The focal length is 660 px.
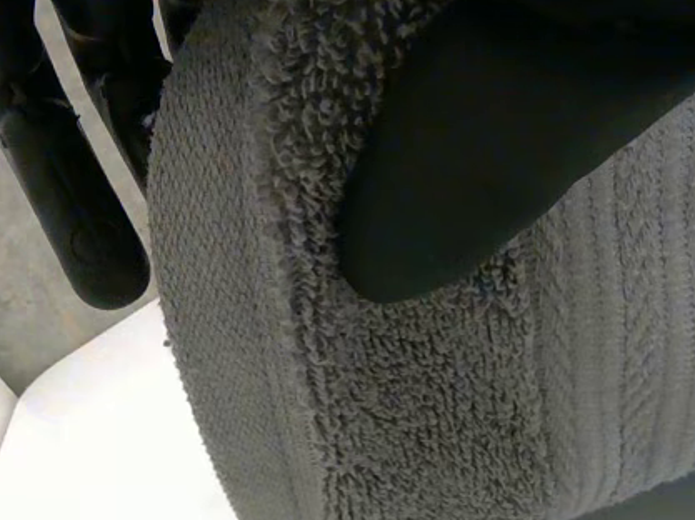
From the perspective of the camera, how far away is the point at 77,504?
1.265 ft

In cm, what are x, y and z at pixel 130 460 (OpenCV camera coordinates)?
(-13.7, 12.7, 39.8)

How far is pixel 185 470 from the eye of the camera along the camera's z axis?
35.7 cm

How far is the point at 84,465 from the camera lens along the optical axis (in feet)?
1.389

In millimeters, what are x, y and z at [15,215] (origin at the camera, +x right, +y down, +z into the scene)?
(-320, -43, 608)

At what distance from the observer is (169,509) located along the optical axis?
33.4cm

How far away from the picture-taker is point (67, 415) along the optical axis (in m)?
0.513

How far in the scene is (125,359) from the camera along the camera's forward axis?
1.825 feet

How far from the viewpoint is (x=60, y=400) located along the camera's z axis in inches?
21.62

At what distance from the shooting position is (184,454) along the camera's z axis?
374 millimetres

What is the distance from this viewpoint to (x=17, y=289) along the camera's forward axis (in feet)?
2.048
